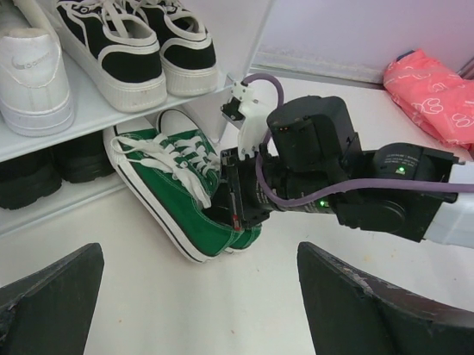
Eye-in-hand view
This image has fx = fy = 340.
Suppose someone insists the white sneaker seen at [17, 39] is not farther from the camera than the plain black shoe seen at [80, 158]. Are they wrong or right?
right

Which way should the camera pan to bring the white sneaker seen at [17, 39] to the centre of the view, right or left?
left

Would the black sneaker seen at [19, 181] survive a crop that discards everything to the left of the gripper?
no

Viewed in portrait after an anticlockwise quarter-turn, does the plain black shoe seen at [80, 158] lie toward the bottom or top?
bottom

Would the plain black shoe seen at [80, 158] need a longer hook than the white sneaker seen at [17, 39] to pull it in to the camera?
yes

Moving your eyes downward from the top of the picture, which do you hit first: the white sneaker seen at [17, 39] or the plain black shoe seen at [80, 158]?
the white sneaker

